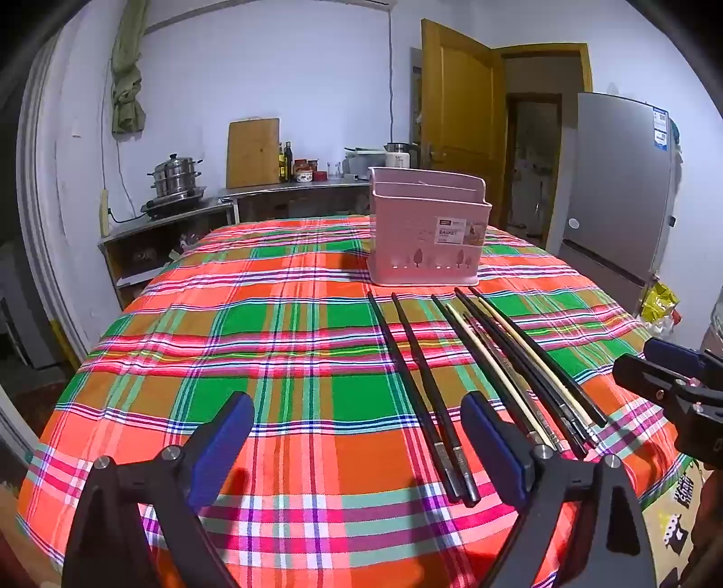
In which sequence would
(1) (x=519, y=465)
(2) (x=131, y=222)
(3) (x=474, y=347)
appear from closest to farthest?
(1) (x=519, y=465)
(3) (x=474, y=347)
(2) (x=131, y=222)

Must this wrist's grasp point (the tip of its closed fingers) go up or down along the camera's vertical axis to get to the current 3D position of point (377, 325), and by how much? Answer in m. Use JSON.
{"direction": "up", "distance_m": 0.026}

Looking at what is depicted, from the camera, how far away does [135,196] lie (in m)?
1.19

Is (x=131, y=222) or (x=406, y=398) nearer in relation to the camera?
(x=406, y=398)

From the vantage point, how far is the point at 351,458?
0.15m

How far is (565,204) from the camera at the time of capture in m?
2.22

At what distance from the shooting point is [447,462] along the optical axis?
14.3 cm

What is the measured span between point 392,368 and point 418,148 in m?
1.58

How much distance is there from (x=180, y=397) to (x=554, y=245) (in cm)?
347.7

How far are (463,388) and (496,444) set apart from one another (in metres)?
0.13

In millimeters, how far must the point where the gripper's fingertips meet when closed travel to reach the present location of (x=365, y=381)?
77

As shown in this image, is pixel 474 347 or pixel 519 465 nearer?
pixel 519 465

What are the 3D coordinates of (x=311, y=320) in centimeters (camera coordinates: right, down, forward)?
(-4.6, 0.4, 27.2)

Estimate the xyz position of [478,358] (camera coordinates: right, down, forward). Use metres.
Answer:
(0.106, 0.037, 0.226)

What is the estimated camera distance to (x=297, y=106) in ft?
4.46

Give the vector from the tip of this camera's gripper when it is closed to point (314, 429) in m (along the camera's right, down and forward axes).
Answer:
(-0.028, 0.037, 0.036)

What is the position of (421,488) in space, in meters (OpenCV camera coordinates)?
(0.035, 0.096, 0.131)

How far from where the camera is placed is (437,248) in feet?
1.06

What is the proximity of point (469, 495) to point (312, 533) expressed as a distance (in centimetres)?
8.6

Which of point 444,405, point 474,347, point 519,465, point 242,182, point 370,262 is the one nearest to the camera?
point 519,465

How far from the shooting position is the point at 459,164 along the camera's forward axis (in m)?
1.63

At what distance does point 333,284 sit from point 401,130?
1.94 meters

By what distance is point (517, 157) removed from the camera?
9.282 ft

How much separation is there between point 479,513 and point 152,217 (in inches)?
59.96

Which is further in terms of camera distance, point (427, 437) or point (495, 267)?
point (495, 267)

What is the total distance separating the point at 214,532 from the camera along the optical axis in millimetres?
98

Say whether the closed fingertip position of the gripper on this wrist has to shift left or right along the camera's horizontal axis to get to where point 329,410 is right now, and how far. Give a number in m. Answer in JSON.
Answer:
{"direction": "left", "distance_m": 0.019}
